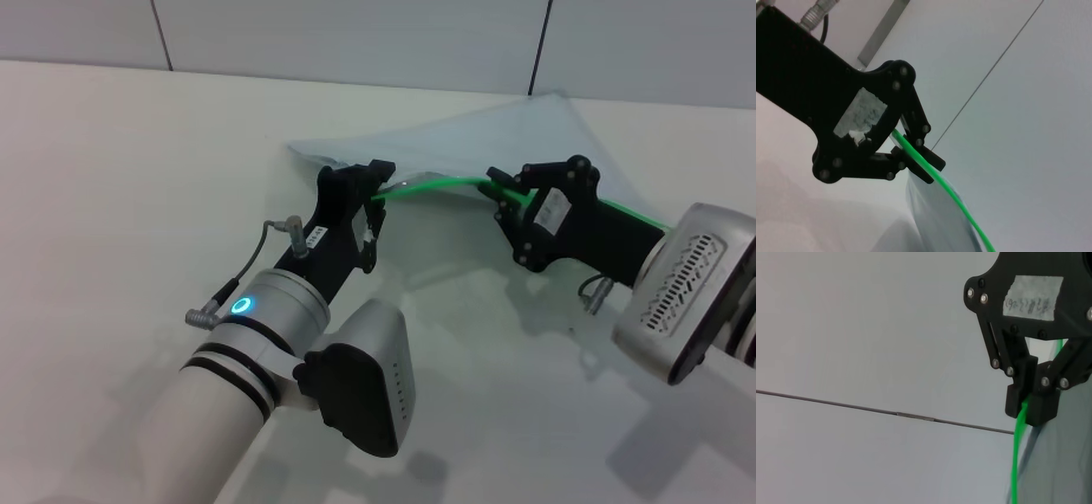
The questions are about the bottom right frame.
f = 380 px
**Question:** Work out how far pixel [885, 286] is from the camera's viewpoint. Give it in centimeters.
**Answer:** 45.2 cm

**Question:** Work out how far pixel [922, 422] is from the camera's viewpoint. Give it in centimeters.
**Answer:** 46.3 cm

**Question:** Work out how far pixel [902, 283] is from the camera's viewpoint. Give it in centimeters.
**Answer:** 45.6 cm

**Question:** Work out how far pixel [936, 474] is from the camera's viewpoint. Give it in centimeters.
**Answer:** 45.6 cm

**Question:** Work out how far pixel [842, 425] is from the camera's viewpoint. Give it in centimeters.
**Answer:** 43.6 cm

